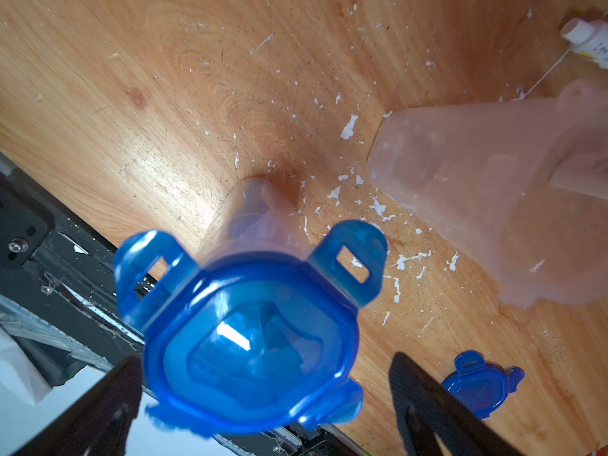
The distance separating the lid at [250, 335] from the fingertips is 1.4 cm.
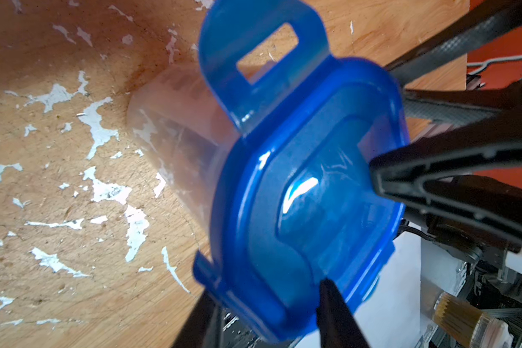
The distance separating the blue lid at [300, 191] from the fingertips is 3.5 cm.
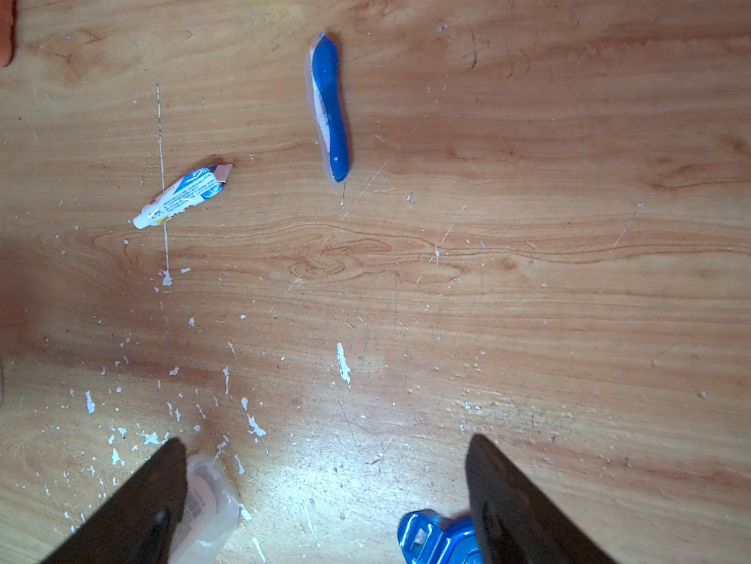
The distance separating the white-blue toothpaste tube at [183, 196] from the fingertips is 24.4 cm.
